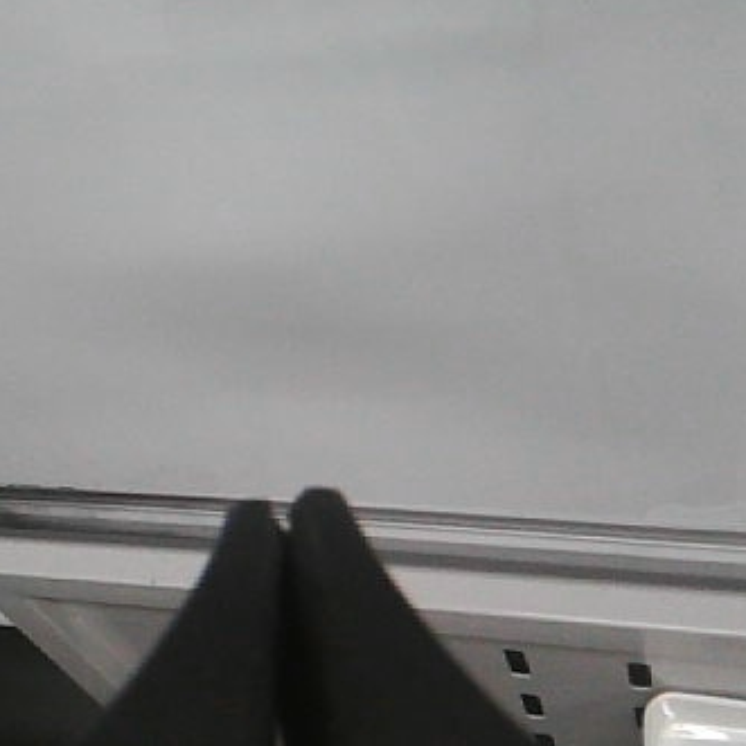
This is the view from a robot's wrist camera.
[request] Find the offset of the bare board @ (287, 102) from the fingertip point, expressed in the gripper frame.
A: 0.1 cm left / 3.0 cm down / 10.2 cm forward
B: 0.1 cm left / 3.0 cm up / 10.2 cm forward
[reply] B
